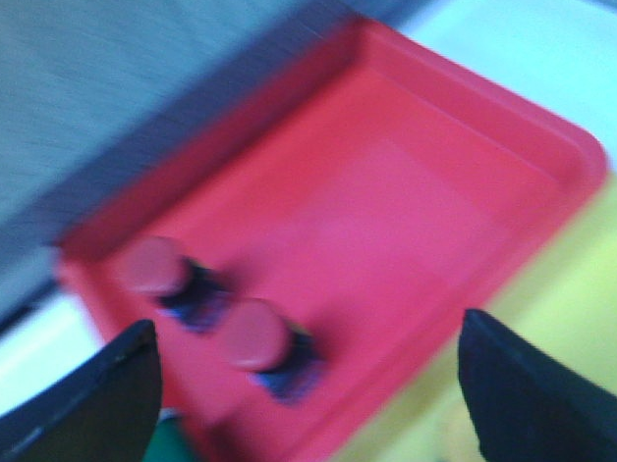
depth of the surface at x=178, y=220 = 15.5 inches.
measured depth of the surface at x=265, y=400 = 11.9 inches.
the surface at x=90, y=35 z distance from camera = 10.9 inches.
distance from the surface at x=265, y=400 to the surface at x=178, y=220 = 6.5 inches.
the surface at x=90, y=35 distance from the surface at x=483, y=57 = 11.9 inches.
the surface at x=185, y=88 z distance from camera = 13.1 inches.
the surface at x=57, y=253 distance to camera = 14.1 inches.
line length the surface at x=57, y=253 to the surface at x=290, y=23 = 9.5 inches.
